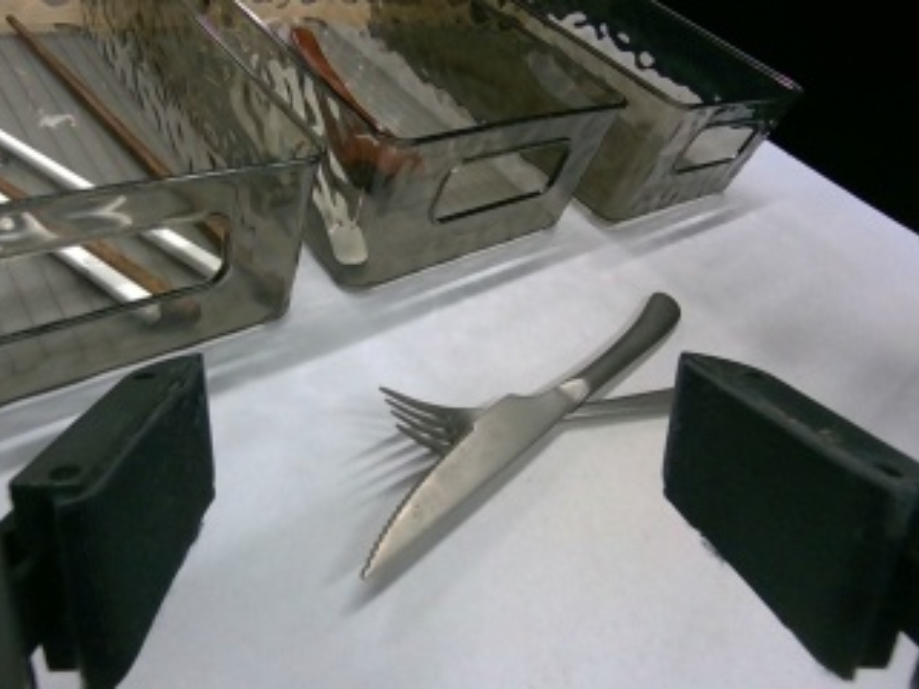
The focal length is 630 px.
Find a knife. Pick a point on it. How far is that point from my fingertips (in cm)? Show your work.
Where the fingertips would meet: at (443, 386), depth ≈ 11.4 cm
Knife: at (509, 426), depth ≈ 23.3 cm
Forward = object depth - fingertip depth = 23.3 - 11.4 = 11.9 cm
Right of the fingertips ≈ 3.5 cm
Down from the fingertips ≈ 2.3 cm
Straight-line distance = √(forward² + right² + down²) = √(11.9² + 3.5² + 2.3²) = 12.6 cm
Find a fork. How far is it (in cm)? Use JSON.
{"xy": [435, 423], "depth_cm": 23.6}
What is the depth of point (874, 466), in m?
0.066
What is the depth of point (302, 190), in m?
0.206
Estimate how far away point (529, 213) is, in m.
0.318
